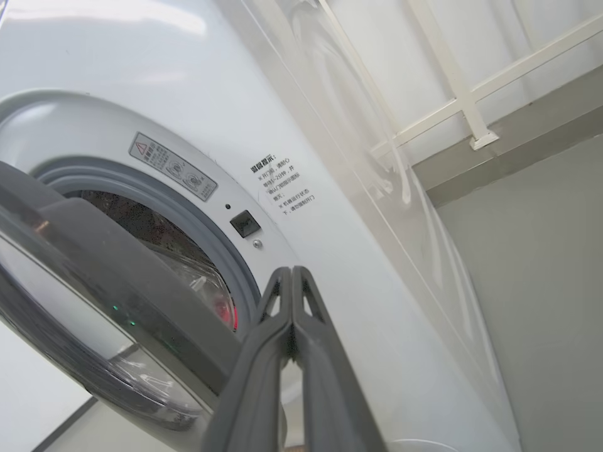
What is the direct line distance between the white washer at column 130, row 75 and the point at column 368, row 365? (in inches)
13.0 inches
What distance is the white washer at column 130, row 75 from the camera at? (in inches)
8.6 inches
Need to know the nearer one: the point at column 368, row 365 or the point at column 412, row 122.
the point at column 368, row 365
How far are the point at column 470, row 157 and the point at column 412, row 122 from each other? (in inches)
10.0 inches
